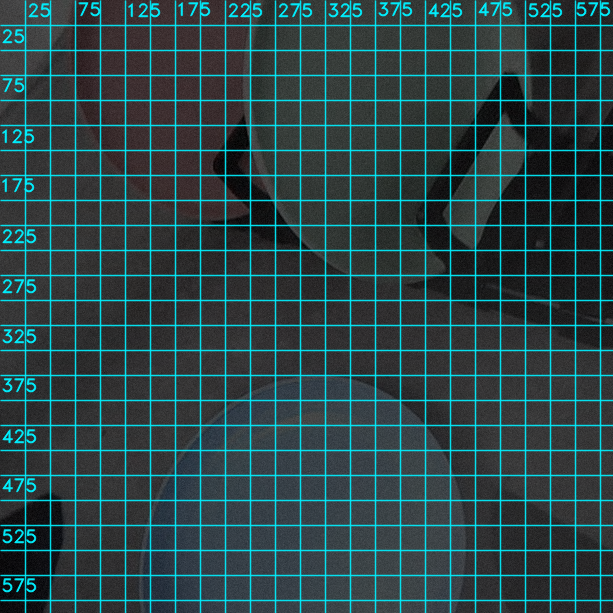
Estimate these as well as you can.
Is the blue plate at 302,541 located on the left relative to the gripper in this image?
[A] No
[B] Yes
[A] No
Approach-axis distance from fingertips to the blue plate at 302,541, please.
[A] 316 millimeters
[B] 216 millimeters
[B] 216 millimeters
